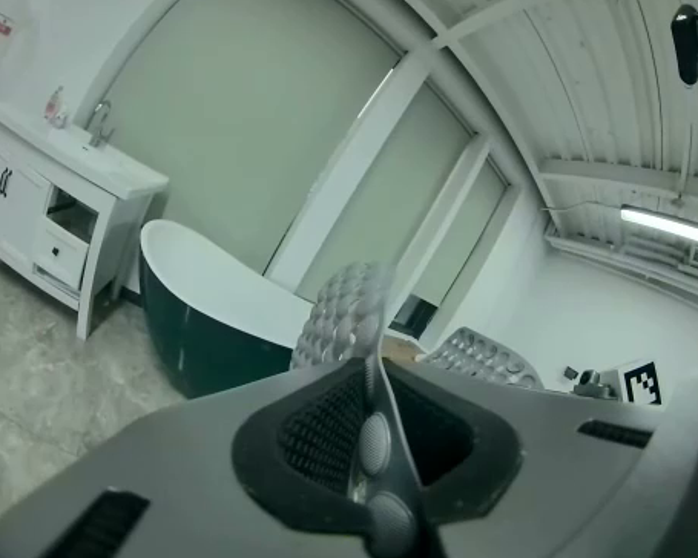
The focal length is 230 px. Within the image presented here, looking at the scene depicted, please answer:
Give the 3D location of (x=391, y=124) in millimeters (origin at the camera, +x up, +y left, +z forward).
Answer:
(1079, -295, 1386)

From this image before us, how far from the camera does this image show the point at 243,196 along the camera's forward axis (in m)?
1.39

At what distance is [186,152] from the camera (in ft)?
3.75

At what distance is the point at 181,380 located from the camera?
92.8 cm

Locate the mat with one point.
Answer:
(342,316)

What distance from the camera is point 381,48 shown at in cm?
123.6

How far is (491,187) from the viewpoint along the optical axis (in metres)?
2.18

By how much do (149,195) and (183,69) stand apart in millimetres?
821

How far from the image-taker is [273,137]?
1301mm

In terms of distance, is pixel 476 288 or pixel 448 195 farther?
pixel 476 288

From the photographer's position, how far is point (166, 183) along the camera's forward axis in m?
1.05

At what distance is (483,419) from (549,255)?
398.6 centimetres

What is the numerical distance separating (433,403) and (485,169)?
106.71 inches

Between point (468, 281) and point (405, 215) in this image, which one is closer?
point (405, 215)

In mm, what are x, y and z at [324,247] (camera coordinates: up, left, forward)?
(236, 188, 1744)

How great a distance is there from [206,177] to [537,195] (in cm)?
345.1

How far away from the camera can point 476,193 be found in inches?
83.49

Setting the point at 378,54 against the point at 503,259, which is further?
the point at 503,259
